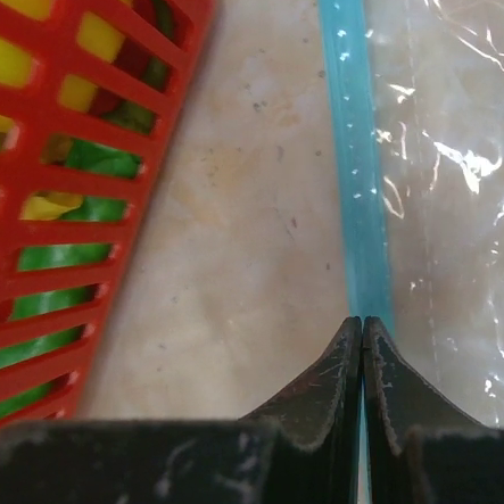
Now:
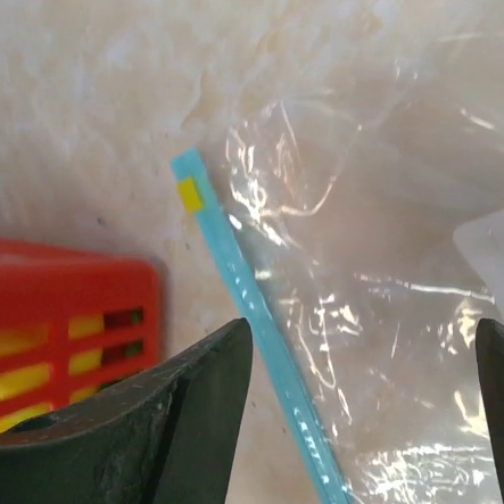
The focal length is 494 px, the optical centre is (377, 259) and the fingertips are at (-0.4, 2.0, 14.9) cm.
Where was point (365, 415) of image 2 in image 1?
[457, 269]
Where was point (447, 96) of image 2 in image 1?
out of view
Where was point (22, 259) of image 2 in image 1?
out of view
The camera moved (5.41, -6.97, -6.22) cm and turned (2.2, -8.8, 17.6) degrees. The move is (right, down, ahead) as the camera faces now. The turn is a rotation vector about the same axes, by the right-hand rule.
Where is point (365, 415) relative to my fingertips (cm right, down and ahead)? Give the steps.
Match in image 1: (457, 269)
Lens distortion: small
Without the rotation = (457, 269) rotated by (-2.2, 8.8, -17.6) degrees = (539, 251)
Parallax in x = 539 − 365 = 174 px
Pixels from centre = 539 − 377 = 162 px
Depth = (focal length × move right − pixels from centre × move ahead) / parallax = (494 × 5.41 − 162 × (-6.22)) / 174 = (2672.54 − (-1007.64)) / 174 = 3680.18 / 174 = 21.2 cm
Right of the camera = (x − centre x) × depth / focal length = (365 − 377) × 21.2 / 494 = -0.5 cm
Down from the camera = (y − centre y) × depth / focal length = (415 − 259) × 21.2 / 494 = 6.7 cm
From the fingertips = (right, down, depth) − fingertips = (-0.5, 6.7, 21.2) − (-0.4, 2.0, 14.9) = (-0.1, 4.7, 6.3) cm
Between the fingers? no
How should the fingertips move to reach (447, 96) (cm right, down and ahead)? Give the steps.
Match in image 1: out of view, so can't triangulate
Depth ≈ 18.6 cm
Right of the camera = (x − centre x) × depth / focal length = (447 − 377) × 18.6 / 494 = 2.6 cm
Down from the camera = (y − centre y) × depth / focal length = (96 − 259) × 18.6 / 494 = -6.1 cm
From the fingertips = (right, down, depth) − fingertips = (2.6, -6.1, 18.6) − (-0.4, 2.0, 14.9) = (3.0, -8.1, 3.7) cm
Between the fingers? no
